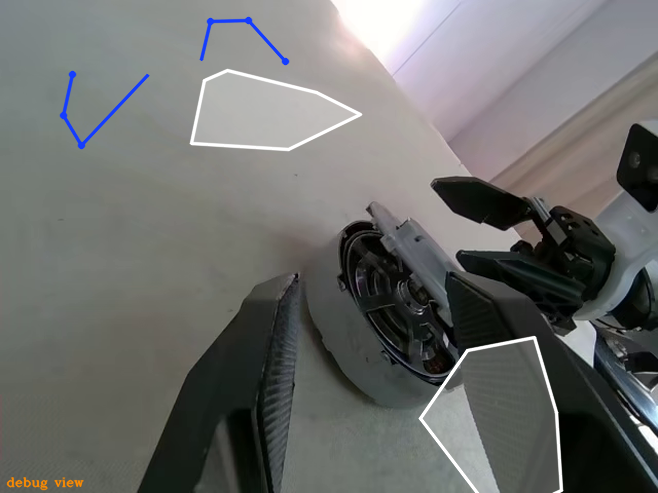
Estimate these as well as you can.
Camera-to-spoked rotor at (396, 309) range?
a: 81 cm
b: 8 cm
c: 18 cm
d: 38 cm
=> c: 18 cm
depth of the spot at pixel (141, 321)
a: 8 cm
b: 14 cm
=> b: 14 cm
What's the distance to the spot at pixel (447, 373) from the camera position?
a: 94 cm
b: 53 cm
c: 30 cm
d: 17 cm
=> d: 17 cm
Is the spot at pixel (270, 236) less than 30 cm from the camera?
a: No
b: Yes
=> b: Yes
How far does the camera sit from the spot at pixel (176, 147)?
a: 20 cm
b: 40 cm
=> a: 20 cm
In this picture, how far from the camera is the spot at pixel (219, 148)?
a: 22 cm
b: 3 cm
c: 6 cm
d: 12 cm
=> a: 22 cm
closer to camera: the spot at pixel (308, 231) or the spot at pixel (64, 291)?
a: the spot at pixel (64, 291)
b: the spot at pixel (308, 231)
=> a: the spot at pixel (64, 291)
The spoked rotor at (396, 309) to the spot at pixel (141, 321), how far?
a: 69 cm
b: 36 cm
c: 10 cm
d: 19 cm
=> c: 10 cm
